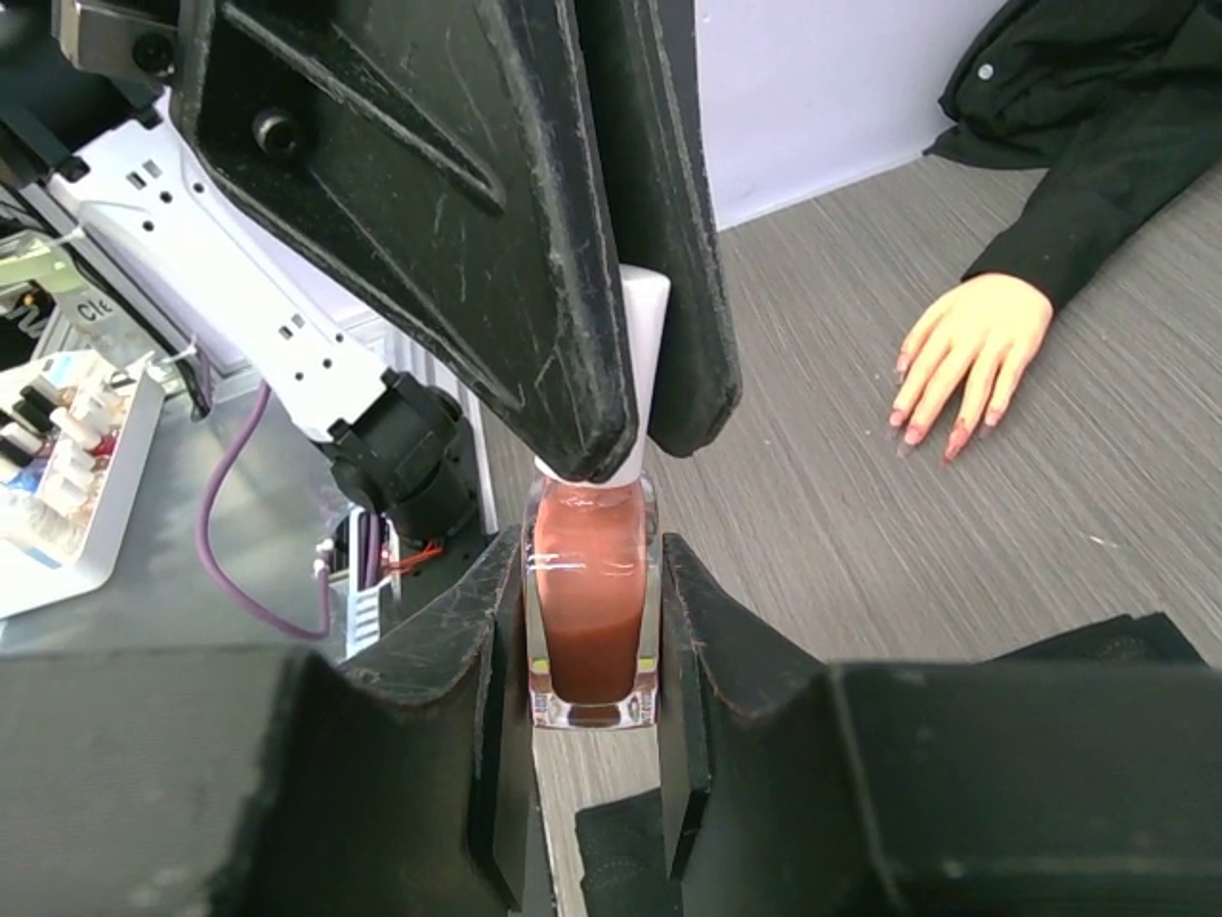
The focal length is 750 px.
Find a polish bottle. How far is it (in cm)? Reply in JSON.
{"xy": [592, 543], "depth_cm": 10.7}
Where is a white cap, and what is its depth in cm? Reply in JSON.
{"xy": [646, 287], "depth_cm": 9.9}
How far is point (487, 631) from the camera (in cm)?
9.0
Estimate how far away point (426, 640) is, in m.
0.087
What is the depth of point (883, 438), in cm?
54.0
